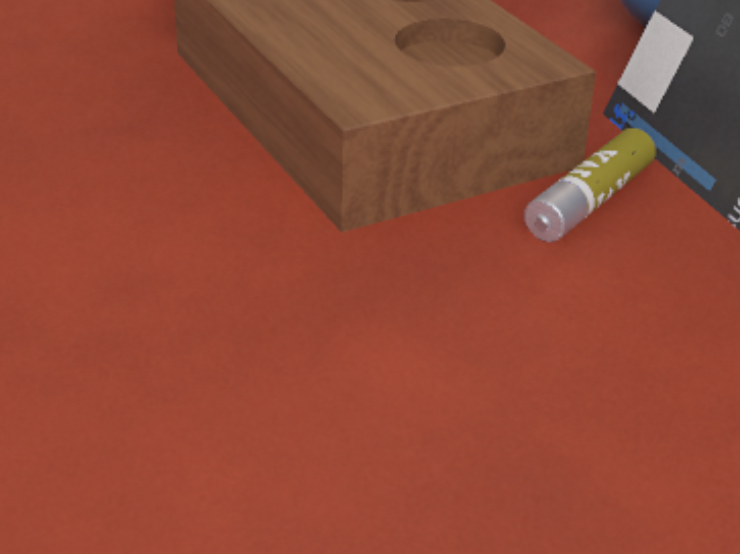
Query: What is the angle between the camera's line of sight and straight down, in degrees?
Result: 54 degrees
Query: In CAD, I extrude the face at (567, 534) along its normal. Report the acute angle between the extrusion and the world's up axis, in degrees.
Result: 0 degrees
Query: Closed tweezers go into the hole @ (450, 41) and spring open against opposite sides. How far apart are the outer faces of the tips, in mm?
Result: 27 mm
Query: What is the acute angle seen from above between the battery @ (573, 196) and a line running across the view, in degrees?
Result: 52 degrees
